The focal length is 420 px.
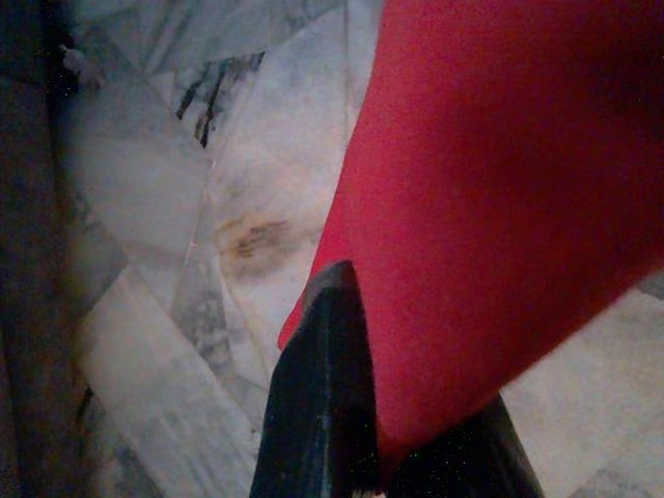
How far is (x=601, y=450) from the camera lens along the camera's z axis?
55.6 centimetres

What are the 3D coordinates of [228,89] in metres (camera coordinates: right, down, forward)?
(-0.192, -0.284, 0.748)

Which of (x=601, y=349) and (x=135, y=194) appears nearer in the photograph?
(x=601, y=349)

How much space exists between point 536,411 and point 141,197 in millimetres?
780

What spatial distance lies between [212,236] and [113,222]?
0.800ft

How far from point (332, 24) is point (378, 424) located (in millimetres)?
720

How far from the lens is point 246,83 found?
2.409 feet

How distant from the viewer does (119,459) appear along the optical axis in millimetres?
864

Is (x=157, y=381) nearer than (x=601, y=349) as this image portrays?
No

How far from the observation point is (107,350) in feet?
2.831

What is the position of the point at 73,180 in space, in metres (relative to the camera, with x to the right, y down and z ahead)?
(-0.558, -0.146, 0.884)

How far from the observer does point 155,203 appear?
0.816 m

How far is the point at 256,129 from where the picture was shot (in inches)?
28.77

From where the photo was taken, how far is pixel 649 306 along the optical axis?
538mm

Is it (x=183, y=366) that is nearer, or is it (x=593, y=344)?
(x=593, y=344)

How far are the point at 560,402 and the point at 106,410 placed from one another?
2.793ft

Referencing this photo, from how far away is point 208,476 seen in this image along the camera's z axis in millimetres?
790
